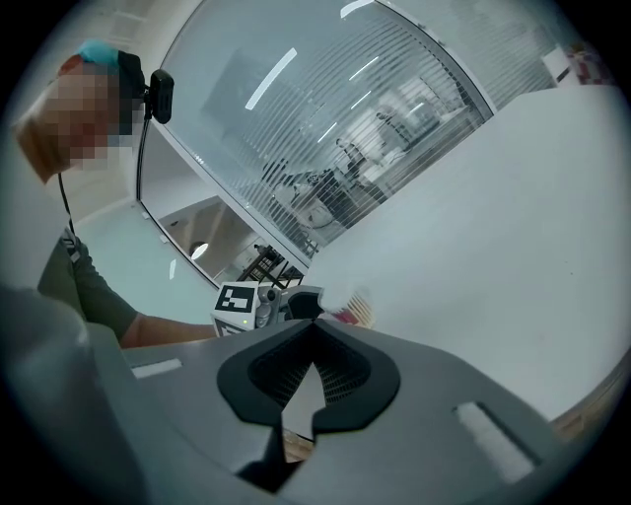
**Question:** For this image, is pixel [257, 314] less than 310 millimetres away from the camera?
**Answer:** Yep.

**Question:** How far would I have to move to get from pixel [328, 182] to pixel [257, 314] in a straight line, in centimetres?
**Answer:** Around 50.4 centimetres.

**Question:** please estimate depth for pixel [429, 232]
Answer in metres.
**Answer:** Around 0.242 metres.

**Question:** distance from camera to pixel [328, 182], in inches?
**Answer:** Around 21.4 inches.

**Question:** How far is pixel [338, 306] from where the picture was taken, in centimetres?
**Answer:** Around 18.8 centimetres.

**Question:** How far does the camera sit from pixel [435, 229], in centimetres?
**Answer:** Around 23.5 centimetres.

